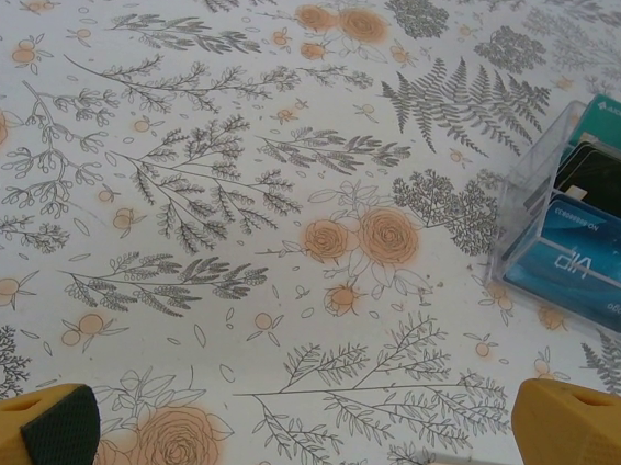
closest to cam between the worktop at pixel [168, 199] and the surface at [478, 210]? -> worktop at pixel [168, 199]
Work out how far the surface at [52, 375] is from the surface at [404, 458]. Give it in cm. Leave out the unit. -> 18.4
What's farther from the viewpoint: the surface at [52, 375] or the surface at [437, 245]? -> surface at [437, 245]
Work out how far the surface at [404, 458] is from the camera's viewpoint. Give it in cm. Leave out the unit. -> 22.4
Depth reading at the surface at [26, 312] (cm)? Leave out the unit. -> 21.4
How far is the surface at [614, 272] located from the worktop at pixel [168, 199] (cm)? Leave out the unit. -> 27.2
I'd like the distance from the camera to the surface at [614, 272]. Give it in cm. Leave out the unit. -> 26.3
